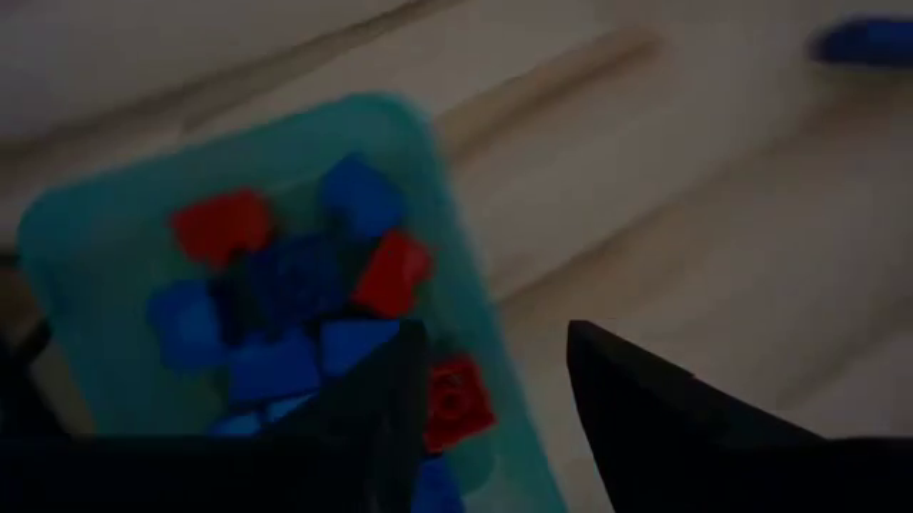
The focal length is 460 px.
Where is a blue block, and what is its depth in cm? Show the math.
Location: (360, 197)
Edge pixels: (331, 168), (390, 227)
Size in pixels = √((390 - 331)² + (227 - 168)²) = 83 px
True size ≈ 3.3 cm
Distance = focal length · true size / size in pixels = 460 · 3.3 / 83 = 18.3 cm
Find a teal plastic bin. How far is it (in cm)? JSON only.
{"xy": [103, 255], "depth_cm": 17.3}
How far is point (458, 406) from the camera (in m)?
0.20
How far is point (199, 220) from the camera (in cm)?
17.1
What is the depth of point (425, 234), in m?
0.20
